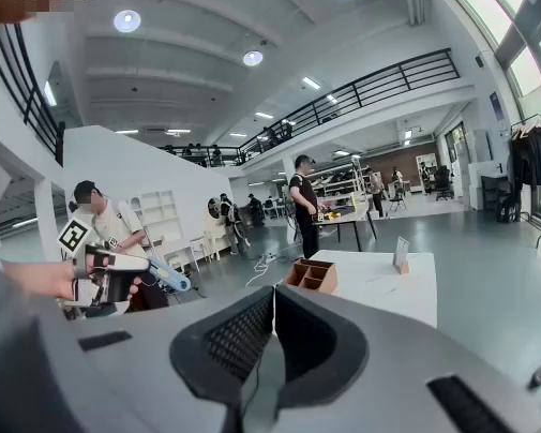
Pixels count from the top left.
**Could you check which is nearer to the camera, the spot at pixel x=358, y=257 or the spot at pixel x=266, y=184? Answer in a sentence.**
Of the spot at pixel x=266, y=184 and the spot at pixel x=358, y=257, the one nearer the lens is the spot at pixel x=358, y=257.

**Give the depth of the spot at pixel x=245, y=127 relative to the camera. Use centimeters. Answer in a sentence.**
Relative to the camera, the spot at pixel x=245, y=127 sits at a depth of 583 centimetres.

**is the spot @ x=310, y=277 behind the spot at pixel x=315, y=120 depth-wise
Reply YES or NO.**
NO

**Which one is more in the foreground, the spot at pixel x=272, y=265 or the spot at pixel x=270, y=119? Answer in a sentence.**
Of the two, the spot at pixel x=272, y=265 and the spot at pixel x=270, y=119, the one nearest the camera is the spot at pixel x=272, y=265.

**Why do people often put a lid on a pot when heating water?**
A lid traps the heat, so the water boils faster.

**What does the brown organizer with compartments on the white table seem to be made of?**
It seems to be made of wood.

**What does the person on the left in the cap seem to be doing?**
Holding a hand-held gripper device

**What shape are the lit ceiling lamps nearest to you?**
Round

